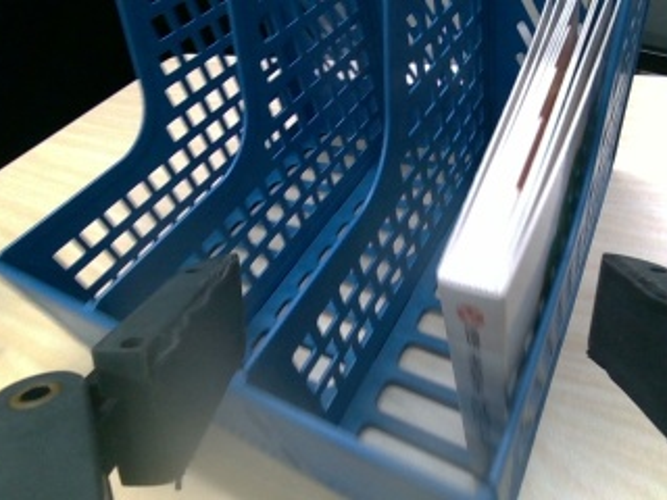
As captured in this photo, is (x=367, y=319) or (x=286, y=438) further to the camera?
(x=367, y=319)

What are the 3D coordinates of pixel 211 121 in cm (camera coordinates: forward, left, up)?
(32.2, 8.3, 8.9)

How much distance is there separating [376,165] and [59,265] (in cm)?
21.8

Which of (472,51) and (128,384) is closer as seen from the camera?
(128,384)

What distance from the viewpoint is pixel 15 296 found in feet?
1.179

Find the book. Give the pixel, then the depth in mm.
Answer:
(520, 228), 114 mm

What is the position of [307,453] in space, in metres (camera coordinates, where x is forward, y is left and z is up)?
(0.164, 0.009, -0.073)

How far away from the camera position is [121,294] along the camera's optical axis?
205 mm

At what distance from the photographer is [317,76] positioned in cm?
28.0

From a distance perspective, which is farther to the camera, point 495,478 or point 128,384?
point 495,478

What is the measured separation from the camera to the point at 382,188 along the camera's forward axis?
201 mm

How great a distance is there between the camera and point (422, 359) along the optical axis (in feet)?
0.763

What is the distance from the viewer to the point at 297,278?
0.293 meters

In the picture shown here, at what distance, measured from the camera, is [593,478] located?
0.177 meters

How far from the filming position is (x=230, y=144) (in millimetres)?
379

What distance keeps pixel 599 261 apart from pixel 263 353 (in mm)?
198

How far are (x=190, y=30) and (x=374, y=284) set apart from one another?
0.674 feet

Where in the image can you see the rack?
(280, 134)

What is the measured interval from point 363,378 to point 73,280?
0.563 ft
